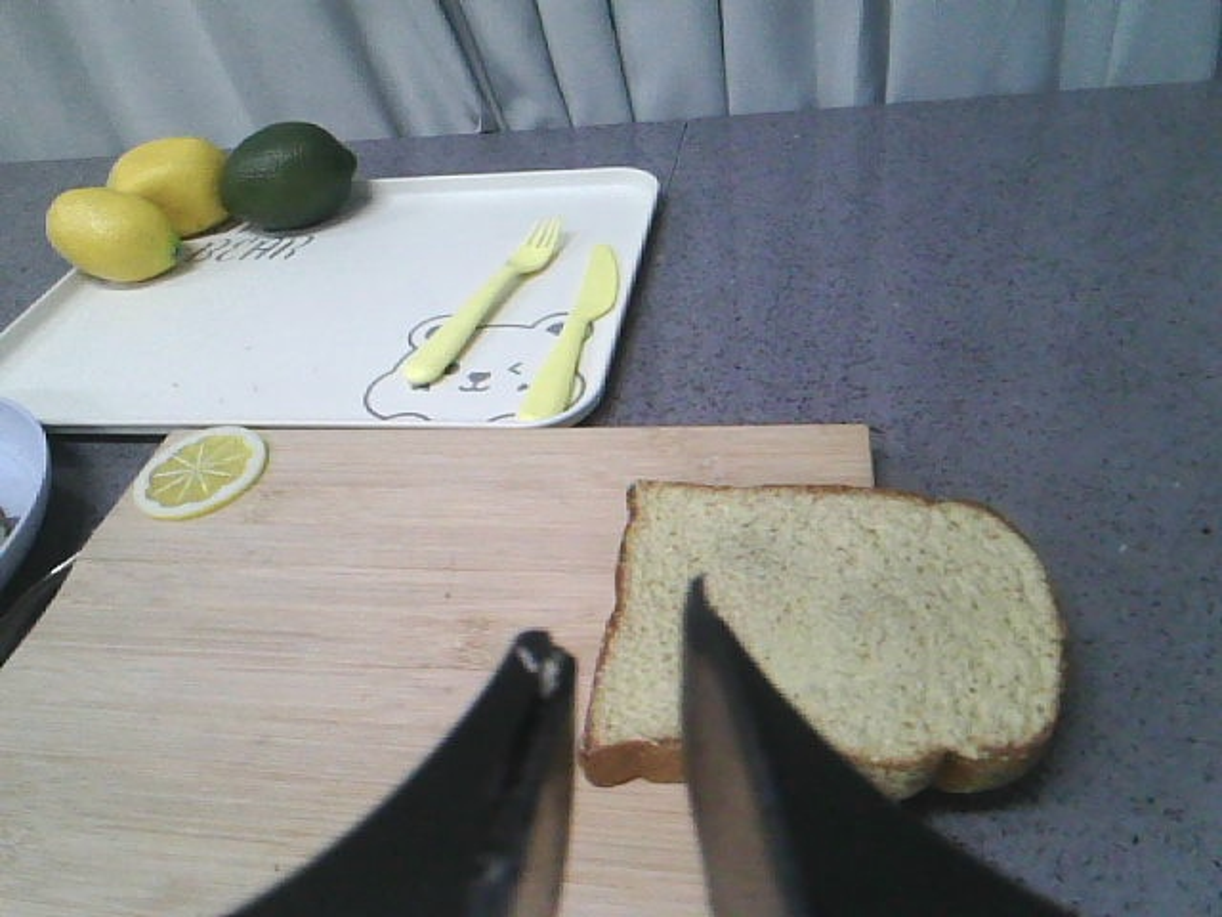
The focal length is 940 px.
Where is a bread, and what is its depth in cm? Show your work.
Location: (898, 612)
Edges: (606, 630), (1061, 651)
Span in pixels = √((1061 - 606)² + (651 - 630)²) = 455 px
Physical span ≈ 14.0 cm
Distance = focal length · physical span / span in pixels = 940 · 14.0 / 455 = 28.9 cm
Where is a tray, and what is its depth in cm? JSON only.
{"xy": [273, 329], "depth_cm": 54.1}
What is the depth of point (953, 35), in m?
0.642
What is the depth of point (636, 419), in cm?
44.2
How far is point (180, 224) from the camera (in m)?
0.632
